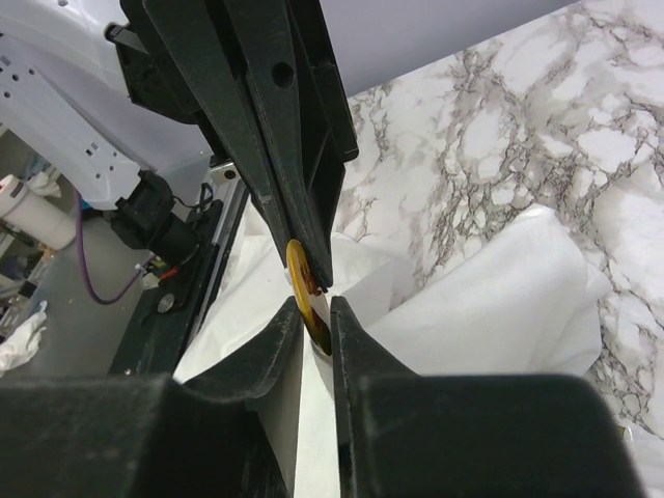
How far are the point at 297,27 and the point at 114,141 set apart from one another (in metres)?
0.810

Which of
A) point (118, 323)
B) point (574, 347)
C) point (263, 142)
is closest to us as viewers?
point (263, 142)

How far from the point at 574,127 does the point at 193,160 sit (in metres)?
0.674

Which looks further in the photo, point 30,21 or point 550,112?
point 550,112

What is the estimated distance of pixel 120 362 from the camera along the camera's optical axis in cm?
54.4

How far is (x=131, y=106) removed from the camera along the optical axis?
760 millimetres

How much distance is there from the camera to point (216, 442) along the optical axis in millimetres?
49

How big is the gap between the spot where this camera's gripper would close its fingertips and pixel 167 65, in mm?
118

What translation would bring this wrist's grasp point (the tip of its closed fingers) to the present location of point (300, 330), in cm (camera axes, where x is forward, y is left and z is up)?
(-2.8, 0.4, -0.4)

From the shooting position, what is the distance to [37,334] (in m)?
0.702

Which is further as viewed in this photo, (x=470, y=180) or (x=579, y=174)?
(x=470, y=180)

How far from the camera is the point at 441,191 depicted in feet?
1.441

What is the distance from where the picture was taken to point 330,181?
0.643 feet

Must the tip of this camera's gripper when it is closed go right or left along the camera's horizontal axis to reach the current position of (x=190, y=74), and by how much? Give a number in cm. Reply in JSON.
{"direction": "left", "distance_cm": 4.7}

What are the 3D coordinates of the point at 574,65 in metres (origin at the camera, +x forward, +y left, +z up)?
(0.449, -0.267, 0.207)

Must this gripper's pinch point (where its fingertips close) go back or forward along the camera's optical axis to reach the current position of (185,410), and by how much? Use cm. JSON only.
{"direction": "back", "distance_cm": 10.9}

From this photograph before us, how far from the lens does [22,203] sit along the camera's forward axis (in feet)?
2.631

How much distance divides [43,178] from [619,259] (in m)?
2.442

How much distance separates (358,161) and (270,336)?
466mm

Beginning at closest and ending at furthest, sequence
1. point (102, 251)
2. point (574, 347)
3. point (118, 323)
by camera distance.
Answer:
point (574, 347) → point (118, 323) → point (102, 251)

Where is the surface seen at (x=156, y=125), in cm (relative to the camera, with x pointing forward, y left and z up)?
(79.0, 34.9, 24.6)

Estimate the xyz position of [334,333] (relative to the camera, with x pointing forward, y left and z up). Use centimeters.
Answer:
(10.6, 0.0, -2.1)

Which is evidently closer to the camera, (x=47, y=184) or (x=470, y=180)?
(x=470, y=180)

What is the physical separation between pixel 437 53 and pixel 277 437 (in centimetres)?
65.2

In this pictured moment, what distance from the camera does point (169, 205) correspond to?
0.547 m

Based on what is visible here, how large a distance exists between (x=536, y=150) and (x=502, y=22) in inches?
10.85

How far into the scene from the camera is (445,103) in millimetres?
522
